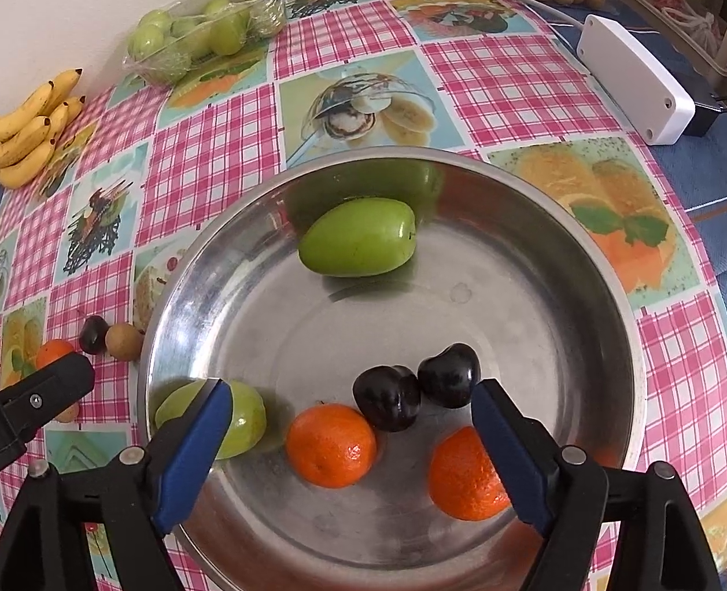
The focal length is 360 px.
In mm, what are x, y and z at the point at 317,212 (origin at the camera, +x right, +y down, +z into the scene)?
(-24, -44, 185)

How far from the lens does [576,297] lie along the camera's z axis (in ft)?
0.468

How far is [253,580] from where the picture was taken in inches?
4.63

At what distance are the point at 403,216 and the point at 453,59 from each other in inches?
6.80

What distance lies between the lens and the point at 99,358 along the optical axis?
20.0 cm

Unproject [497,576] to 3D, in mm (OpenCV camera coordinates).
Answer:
(60, 122, 110)

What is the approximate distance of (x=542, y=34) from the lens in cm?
22.5

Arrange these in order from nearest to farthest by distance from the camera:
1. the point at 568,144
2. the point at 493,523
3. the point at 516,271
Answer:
the point at 493,523 → the point at 516,271 → the point at 568,144

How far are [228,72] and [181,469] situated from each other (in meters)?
0.336

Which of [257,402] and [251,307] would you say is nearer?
[257,402]

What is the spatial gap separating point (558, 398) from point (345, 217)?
0.131 metres

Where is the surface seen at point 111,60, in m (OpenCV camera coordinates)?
(-0.347, -0.327, 0.318)

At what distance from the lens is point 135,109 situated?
0.299 metres

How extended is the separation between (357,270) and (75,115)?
514 millimetres

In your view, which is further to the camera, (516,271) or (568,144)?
(568,144)

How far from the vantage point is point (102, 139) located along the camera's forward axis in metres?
0.289

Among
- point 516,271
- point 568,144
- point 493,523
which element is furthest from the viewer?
point 568,144

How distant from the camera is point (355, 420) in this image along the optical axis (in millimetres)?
135

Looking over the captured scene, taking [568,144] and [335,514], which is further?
[568,144]

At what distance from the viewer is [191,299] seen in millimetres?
171

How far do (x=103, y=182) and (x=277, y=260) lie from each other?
0.232 meters

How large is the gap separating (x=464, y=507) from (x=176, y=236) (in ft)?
0.752

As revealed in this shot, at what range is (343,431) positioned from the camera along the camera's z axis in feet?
0.428
